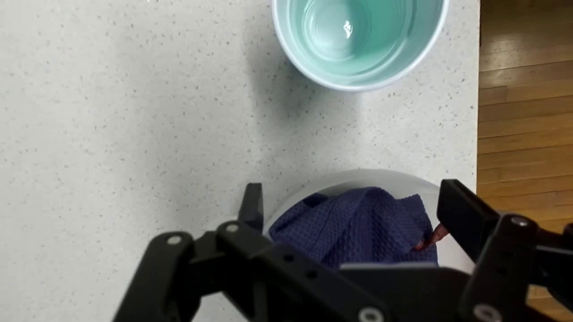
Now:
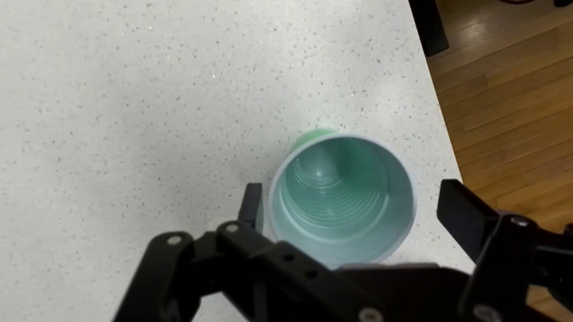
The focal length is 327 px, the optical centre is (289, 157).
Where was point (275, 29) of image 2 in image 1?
out of view
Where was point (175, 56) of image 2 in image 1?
out of view
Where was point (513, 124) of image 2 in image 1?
[519, 145]
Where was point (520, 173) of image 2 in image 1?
[512, 196]
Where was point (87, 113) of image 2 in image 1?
out of view
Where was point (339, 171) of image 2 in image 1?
[350, 47]
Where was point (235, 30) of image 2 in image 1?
out of view
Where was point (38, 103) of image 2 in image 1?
out of view
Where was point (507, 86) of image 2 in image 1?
[525, 104]
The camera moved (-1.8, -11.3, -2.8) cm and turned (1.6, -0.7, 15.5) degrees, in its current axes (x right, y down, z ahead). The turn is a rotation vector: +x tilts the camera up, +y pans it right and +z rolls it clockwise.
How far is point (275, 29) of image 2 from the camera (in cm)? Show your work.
Same point in image 1: out of view, so can't triangulate
Depth ≈ 28.6 cm
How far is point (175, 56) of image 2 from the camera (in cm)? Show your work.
Same point in image 1: out of view, so can't triangulate
Depth ≈ 29.0 cm
